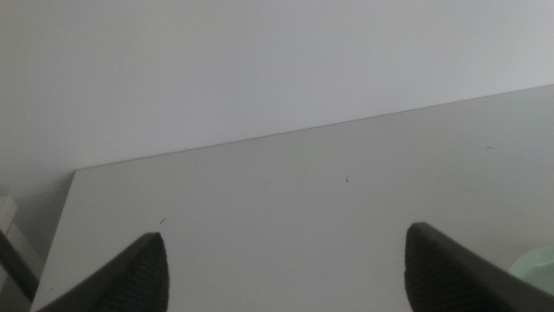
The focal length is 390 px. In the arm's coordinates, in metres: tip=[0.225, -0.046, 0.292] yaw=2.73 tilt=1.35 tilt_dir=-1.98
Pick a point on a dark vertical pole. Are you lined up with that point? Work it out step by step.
Dark vertical pole: pixel (12, 263)
Where the gripper would land if it went straight down: below the image
Offset right in the image: about -0.310 m
Offset up in the image: about 0.216 m
Image right, in the arm's axes = (cos(yaw), sin(yaw)) = (cos(2.73), sin(2.73)) = (-0.916, 0.400)
Image up, in the arm's axes = (-sin(yaw), cos(yaw)) = (-0.400, -0.916)
Move = offset right * image right + offset up * image up = -0.310 * (-0.916, 0.400) + 0.216 * (-0.400, -0.916) = (0.198, -0.322) m
Goal = tip + move = (0.225, -0.046) + (0.198, -0.322) = (0.423, -0.368) m
Distance to move = sqrt(0.198^2 + (-0.322)^2) = 0.378 m
Lined up (within 0.02 m)? 0.378 >= 0.02, so no
